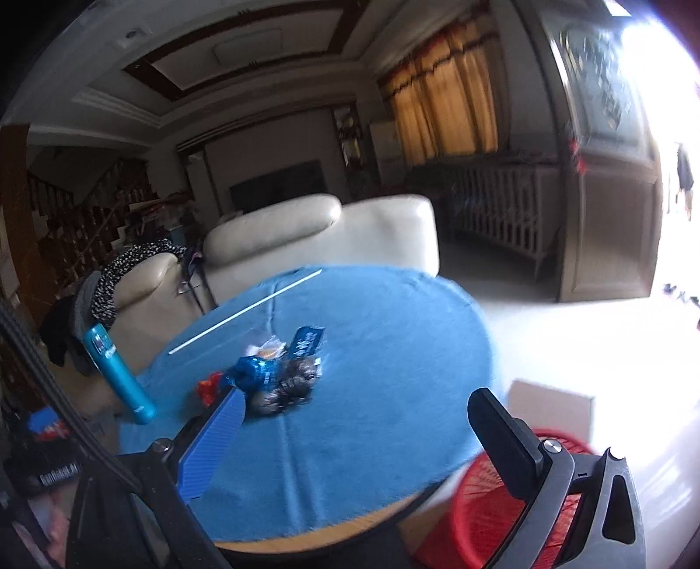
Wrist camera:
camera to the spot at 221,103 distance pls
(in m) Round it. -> Approx. 2.97 meters.
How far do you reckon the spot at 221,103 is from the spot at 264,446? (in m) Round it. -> Approx. 4.83 meters.
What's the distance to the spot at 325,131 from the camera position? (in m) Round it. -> Approx. 4.01 meters.
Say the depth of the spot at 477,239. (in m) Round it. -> Approx. 2.21 meters.
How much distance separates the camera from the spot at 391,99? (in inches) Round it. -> Approx. 139 inches.
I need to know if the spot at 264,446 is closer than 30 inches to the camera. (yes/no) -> Yes.
